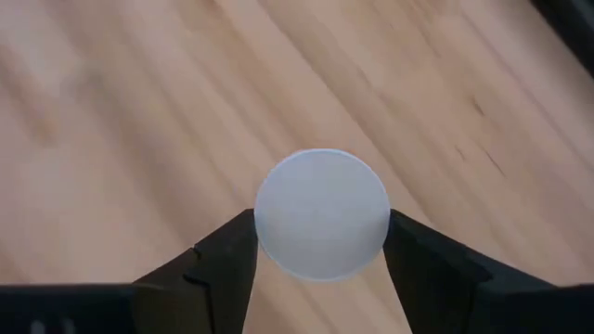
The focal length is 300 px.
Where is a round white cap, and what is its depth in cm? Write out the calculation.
Pixel: (322, 203)
Edge pixels: (254, 215), (389, 215)
Apparent span = 389 - 254 = 135 px
Actual span ~ 4.4 cm
Depth = focal length * actual span / apparent span = 300 * 4.4 / 135 = 9.8 cm
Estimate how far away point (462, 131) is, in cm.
19.1
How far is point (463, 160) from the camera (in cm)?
19.1
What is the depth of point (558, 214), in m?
0.187
